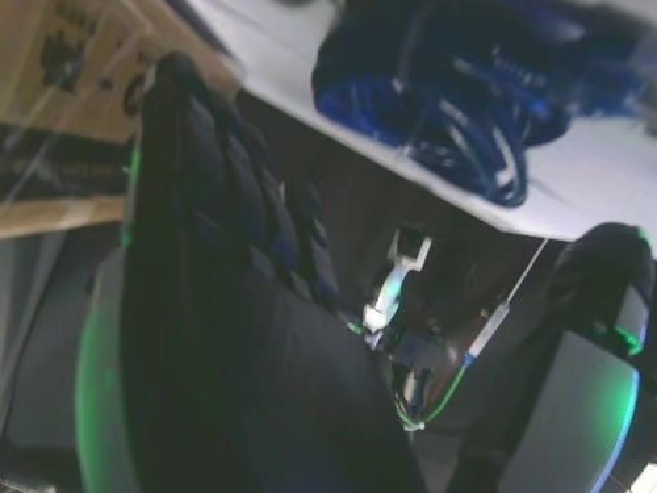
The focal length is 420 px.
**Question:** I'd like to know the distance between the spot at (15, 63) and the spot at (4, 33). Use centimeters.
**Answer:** Looks like 1.0 centimeters.

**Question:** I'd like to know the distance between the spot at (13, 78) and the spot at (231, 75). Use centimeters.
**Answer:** Looks like 18.9 centimeters.

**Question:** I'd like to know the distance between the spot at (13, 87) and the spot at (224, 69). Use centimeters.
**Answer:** Looks like 17.2 centimeters.

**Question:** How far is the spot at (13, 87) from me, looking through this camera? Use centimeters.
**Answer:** The spot at (13, 87) sits about 13.6 centimeters away.

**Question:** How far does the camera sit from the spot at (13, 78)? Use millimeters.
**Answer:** Close to 135 millimeters.

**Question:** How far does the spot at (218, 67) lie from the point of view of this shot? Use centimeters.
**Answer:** About 27.9 centimeters from the camera.

